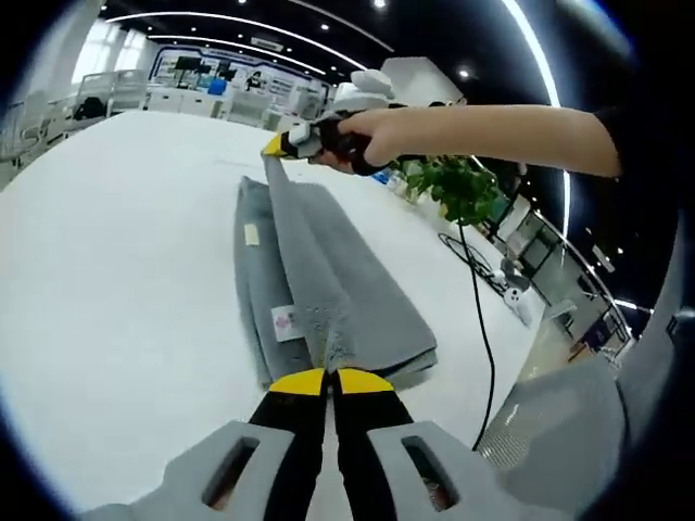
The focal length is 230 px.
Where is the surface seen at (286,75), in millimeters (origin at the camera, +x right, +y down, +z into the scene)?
(-1513, -5247, 4675)

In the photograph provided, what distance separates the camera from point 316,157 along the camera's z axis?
0.28 metres

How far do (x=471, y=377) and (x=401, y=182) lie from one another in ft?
2.58

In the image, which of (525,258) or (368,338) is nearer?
(368,338)

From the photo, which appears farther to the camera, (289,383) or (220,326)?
(220,326)

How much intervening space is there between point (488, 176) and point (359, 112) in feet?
2.22

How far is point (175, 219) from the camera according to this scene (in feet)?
0.68

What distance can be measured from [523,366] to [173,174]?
0.73 metres

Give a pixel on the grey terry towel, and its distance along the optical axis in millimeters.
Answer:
(327,288), 155 millimeters

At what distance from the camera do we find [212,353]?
0.13 m

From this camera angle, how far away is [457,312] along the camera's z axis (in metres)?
0.35

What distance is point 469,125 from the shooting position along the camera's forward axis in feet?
0.50

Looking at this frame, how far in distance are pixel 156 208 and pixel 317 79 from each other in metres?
7.16

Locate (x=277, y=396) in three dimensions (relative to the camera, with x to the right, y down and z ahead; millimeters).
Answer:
(-25, 52, 77)

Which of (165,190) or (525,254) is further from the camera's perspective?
(525,254)

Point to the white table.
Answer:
(119, 282)

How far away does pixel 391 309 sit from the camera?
225mm

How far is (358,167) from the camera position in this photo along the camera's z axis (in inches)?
10.26

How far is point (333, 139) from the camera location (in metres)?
0.26
